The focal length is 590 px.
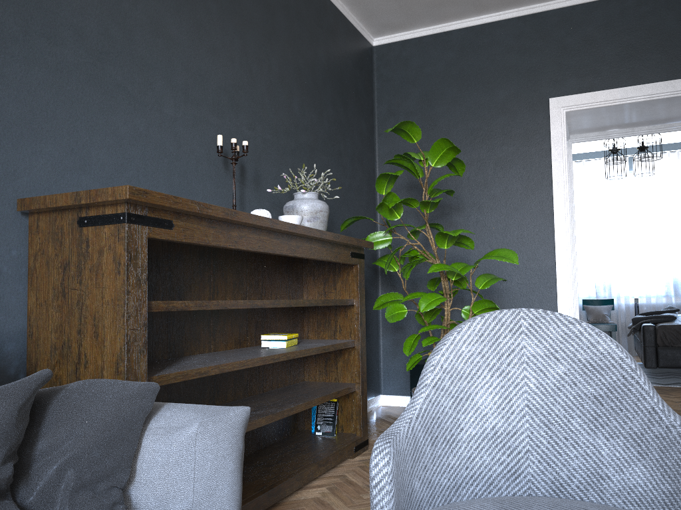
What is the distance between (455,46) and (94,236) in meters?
3.68

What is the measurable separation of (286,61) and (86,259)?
217 centimetres

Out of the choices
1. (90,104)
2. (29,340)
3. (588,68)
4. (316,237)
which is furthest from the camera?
(588,68)

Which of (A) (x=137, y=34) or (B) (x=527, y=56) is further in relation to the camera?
(B) (x=527, y=56)

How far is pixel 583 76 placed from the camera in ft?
13.9

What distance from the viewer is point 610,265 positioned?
323 inches

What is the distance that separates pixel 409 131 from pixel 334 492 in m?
2.11

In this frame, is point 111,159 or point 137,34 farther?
point 137,34

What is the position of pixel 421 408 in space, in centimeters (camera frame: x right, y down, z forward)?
(17, 30, 123)

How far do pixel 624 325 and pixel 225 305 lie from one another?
741 centimetres

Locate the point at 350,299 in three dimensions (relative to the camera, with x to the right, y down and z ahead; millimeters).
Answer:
(57, 196, 3252)

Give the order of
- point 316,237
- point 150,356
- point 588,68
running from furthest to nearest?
1. point 588,68
2. point 316,237
3. point 150,356

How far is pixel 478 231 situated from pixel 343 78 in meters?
1.52

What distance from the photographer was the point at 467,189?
14.8ft

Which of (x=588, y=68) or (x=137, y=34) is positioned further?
(x=588, y=68)

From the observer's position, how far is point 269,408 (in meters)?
2.59

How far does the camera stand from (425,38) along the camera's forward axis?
15.5 feet

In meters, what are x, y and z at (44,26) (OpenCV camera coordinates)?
(-0.99, -0.80, 1.97)

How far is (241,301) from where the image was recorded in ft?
7.44

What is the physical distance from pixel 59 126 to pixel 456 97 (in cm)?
329

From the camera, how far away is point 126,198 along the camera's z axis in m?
1.65

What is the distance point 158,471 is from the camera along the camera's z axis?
1226 millimetres

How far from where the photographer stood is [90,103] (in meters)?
2.14
